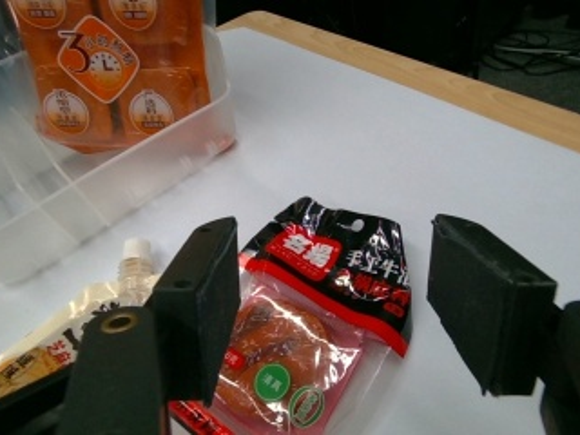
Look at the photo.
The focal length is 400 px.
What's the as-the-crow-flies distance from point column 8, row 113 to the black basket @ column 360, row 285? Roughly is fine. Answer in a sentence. This photo doesn't show any black basket.
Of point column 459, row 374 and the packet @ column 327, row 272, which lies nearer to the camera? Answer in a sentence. Of the packet @ column 327, row 272 and point column 459, row 374, the one nearer the lens is point column 459, row 374.
